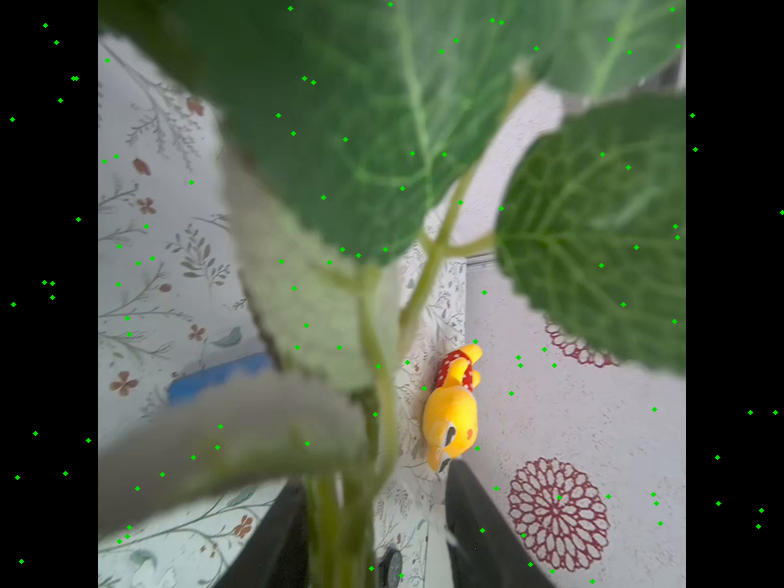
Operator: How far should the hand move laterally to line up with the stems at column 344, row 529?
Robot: 9 mm to the left
